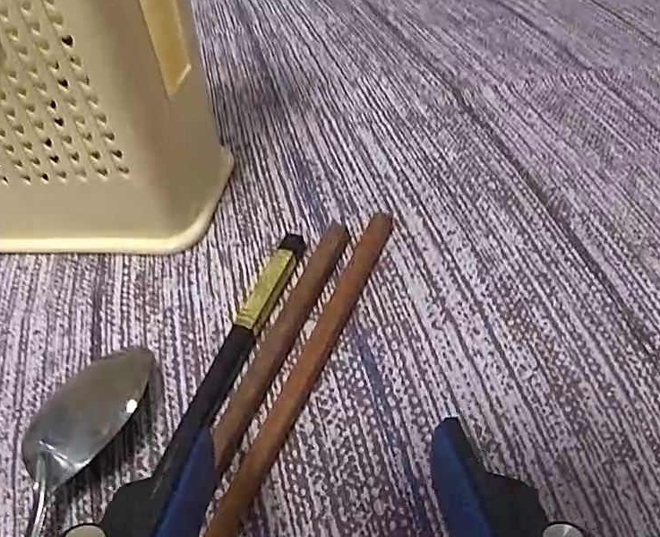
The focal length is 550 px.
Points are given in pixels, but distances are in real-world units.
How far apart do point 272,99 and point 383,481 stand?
0.643ft

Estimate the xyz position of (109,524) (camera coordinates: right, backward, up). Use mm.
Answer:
(-36, -78, -41)

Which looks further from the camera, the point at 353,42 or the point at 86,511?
the point at 353,42

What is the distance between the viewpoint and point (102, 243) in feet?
0.66

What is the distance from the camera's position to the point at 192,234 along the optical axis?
0.20 meters

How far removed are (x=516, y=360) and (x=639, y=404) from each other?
1.55 inches

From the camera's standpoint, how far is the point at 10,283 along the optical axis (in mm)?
197

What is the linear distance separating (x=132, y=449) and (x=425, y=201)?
0.13 m

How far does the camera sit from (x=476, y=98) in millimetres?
244

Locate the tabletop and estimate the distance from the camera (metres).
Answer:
(589, 215), 0.187 metres

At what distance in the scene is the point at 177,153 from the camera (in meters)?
0.18

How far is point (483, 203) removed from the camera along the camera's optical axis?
19.5cm

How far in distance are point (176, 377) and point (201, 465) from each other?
62 millimetres

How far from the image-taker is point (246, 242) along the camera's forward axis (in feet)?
0.64

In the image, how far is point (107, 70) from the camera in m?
0.14

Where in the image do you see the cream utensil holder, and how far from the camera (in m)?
(7, 72), 0.143 m

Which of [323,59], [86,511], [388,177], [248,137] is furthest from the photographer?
[323,59]

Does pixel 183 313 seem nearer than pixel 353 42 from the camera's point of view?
Yes

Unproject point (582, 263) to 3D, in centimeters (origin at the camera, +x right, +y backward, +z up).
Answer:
(8.5, -17.2, 0.2)

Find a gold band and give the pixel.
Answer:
(262, 305)
